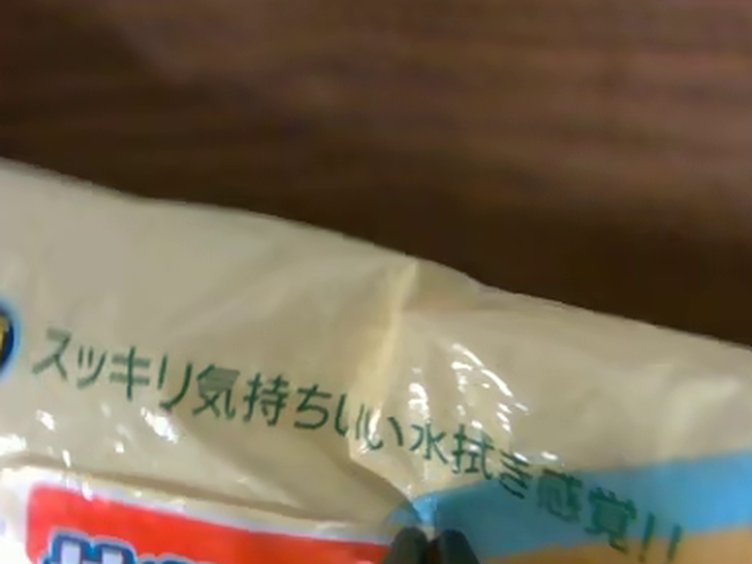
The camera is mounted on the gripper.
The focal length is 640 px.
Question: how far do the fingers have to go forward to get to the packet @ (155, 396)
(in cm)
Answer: 1.1

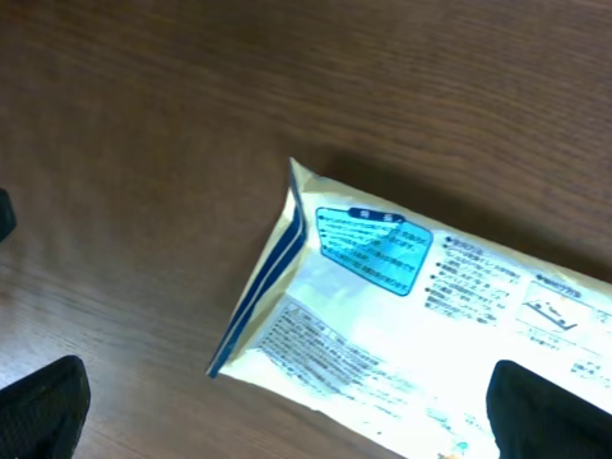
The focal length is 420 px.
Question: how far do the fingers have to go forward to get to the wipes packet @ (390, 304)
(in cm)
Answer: 9.7

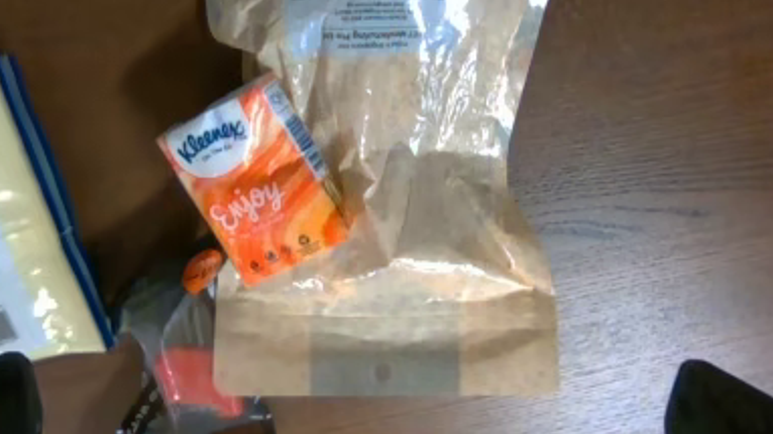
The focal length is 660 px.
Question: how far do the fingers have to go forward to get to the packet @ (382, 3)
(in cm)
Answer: 19.0

